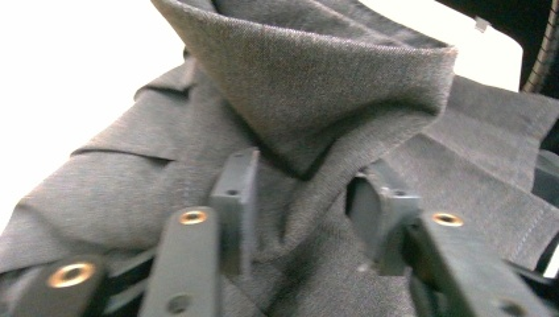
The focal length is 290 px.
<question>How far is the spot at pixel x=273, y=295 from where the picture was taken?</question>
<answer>11.7 centimetres</answer>
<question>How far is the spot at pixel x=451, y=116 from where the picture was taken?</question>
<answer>22.2 centimetres</answer>
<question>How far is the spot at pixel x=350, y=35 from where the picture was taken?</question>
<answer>14.8 centimetres</answer>
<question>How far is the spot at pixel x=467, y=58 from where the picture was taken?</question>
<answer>32.9 centimetres</answer>
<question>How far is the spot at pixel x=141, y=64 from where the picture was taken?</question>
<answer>21.5 centimetres</answer>
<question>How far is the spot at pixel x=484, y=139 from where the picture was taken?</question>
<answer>21.1 centimetres</answer>
